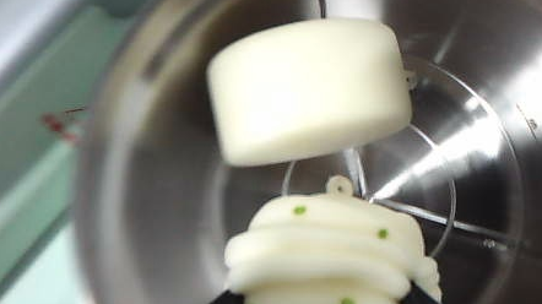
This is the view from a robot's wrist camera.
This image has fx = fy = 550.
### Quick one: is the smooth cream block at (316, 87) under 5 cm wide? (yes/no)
Yes

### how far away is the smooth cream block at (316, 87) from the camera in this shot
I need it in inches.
6.2 in

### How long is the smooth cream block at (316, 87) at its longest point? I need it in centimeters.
6.0 cm

